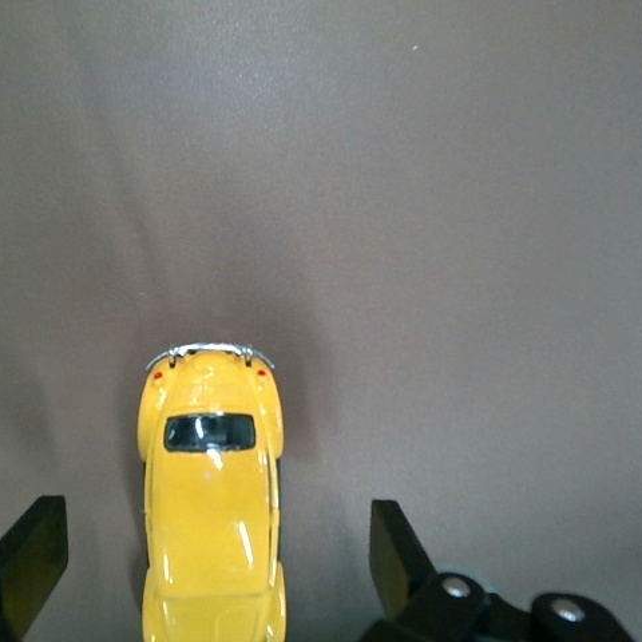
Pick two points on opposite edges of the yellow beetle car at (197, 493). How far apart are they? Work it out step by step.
Real span ≈ 3.8 cm
Edge pixels: (144, 494), (278, 492)
Span in the image = sqrt((278 - 144)^2 + (494 - 492)^2) = 134 px
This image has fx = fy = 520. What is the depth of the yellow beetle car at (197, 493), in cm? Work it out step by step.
Depth = focal length * real span / span in the image = 520 * 3.8 / 134 = 14.7 cm
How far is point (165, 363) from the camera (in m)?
0.160
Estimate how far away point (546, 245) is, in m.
0.183
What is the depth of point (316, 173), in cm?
17.4
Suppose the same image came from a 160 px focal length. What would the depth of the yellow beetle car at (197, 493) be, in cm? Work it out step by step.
Depth = focal length * real span / span in the image = 160 * 3.8 / 134 = 4.5 cm
